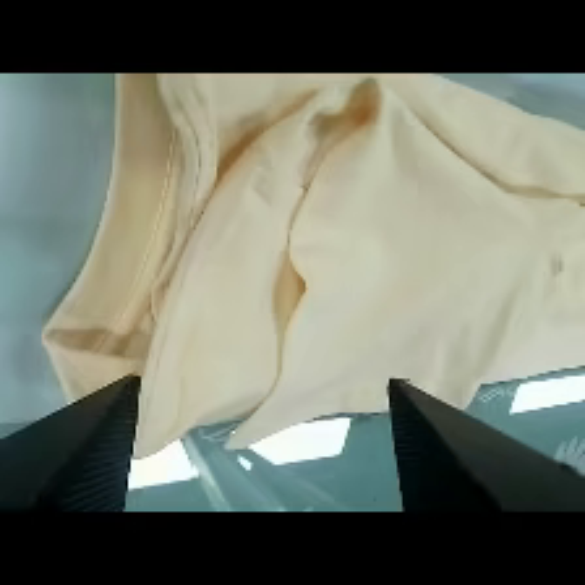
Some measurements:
The range from the camera to the spot at pixel 296,173 is 26.7 cm.
Measured from the camera, the spot at pixel 526,97 is 33.2 cm away.
From the lens, the spot at pixel 19,312 is about 22.7 cm away.
